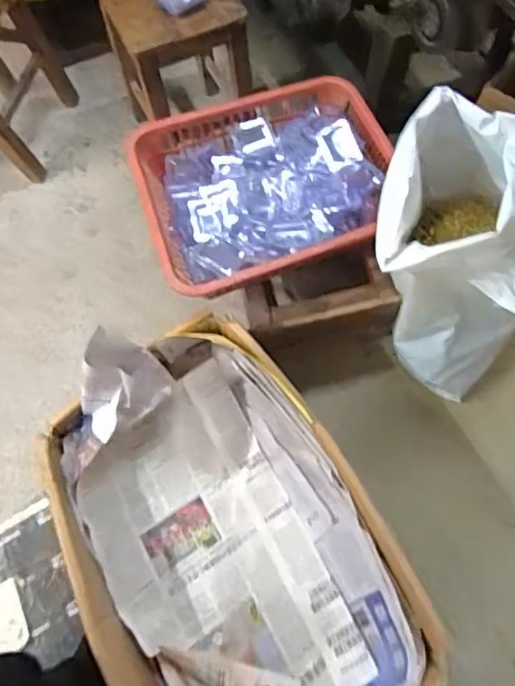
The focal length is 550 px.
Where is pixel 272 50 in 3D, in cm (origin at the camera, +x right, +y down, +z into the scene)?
(4.7, -84.9, 143.7)

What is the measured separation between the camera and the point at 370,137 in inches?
40.74

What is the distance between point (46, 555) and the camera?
119.5 centimetres

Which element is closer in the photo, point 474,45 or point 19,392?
point 474,45

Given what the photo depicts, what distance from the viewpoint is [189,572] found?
986 mm

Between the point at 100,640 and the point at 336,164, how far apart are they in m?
0.843

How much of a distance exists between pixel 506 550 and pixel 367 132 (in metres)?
0.909

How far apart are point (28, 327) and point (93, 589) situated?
0.644 m

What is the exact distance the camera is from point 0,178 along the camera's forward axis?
4.724 feet

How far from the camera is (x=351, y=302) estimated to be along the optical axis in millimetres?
1062

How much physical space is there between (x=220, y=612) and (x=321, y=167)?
77.9 cm

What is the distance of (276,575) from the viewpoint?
1001 millimetres

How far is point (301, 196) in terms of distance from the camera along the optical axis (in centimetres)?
103.6

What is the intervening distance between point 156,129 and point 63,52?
66.0 cm

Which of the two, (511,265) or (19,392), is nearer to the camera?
(511,265)

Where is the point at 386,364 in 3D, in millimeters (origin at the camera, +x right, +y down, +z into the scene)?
(301, 30, 1268)

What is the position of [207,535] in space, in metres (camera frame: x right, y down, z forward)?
(-0.072, 0.293, 1.006)

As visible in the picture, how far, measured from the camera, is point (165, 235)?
982 mm

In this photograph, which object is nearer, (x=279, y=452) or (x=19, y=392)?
(x=279, y=452)

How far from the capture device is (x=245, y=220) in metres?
1.011

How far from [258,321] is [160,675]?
1.797 ft
